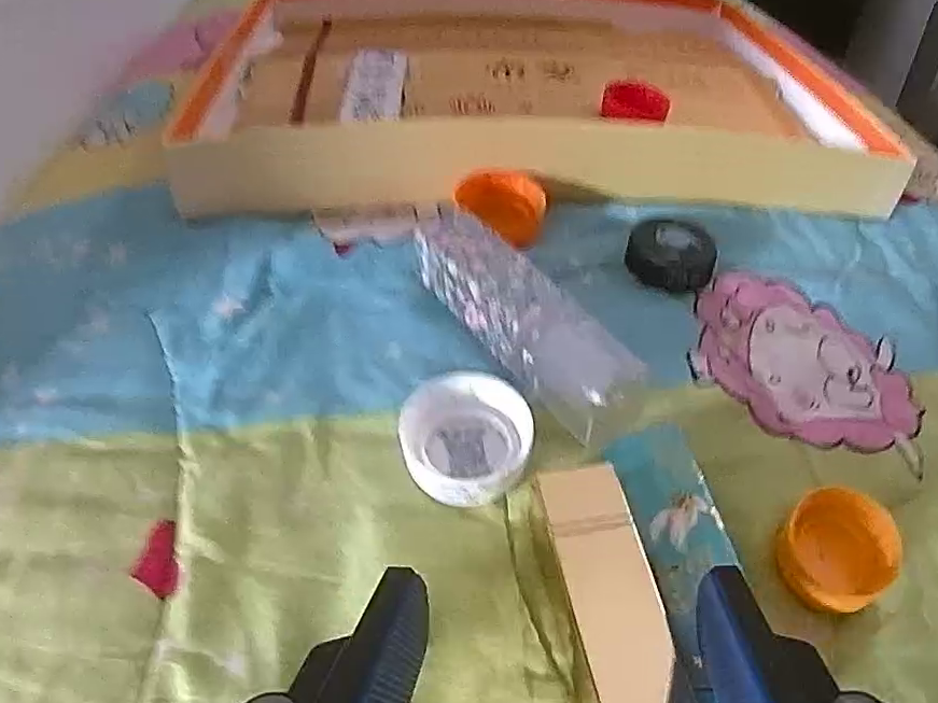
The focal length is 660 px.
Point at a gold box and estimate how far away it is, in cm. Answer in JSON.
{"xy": [604, 606], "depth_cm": 12.2}
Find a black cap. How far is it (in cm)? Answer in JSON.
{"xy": [672, 255], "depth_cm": 20.4}
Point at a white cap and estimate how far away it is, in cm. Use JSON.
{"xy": [465, 436], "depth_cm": 15.4}
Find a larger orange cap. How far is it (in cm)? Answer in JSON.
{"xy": [837, 547], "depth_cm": 15.0}
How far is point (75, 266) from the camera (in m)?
0.180
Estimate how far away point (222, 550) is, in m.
0.131
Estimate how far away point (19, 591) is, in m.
0.111
